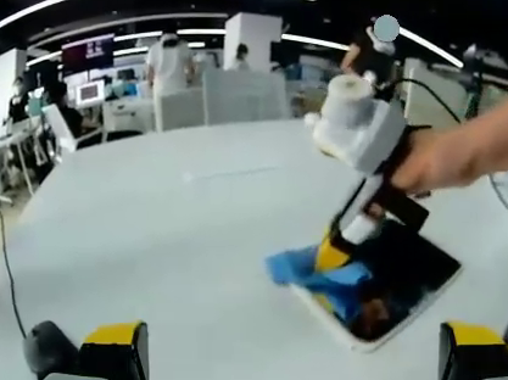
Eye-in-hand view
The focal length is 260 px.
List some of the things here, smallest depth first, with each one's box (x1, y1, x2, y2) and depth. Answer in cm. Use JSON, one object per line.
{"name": "white tray", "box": [290, 267, 462, 353], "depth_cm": 25.3}
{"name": "white chair", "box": [203, 71, 292, 125], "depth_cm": 113.4}
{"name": "white chair", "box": [403, 58, 468, 128], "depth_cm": 117.1}
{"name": "white chair", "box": [153, 88, 206, 133], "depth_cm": 163.6}
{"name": "black computer monitor", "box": [270, 41, 301, 68], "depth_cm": 392.4}

